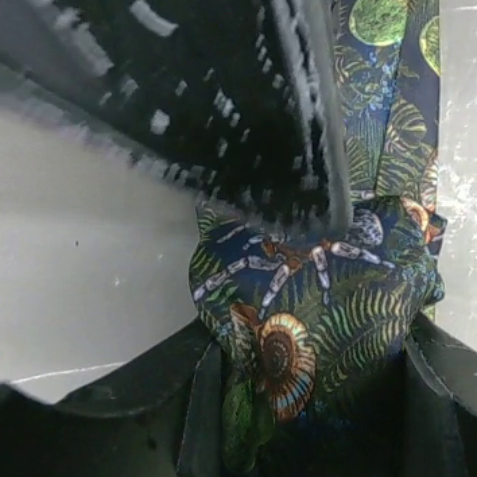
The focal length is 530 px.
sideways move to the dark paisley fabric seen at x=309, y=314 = left by 1 mm
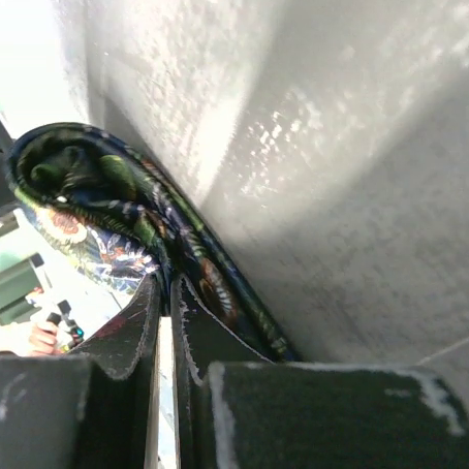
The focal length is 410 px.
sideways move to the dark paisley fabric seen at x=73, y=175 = left by 32 mm
